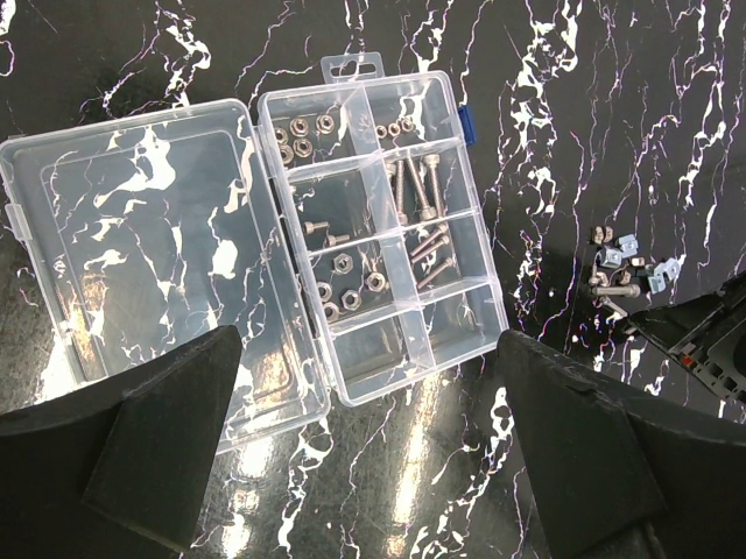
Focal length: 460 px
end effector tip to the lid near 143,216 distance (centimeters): 19.6
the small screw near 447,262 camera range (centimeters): 35.0
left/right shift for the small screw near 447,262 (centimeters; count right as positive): +5.6
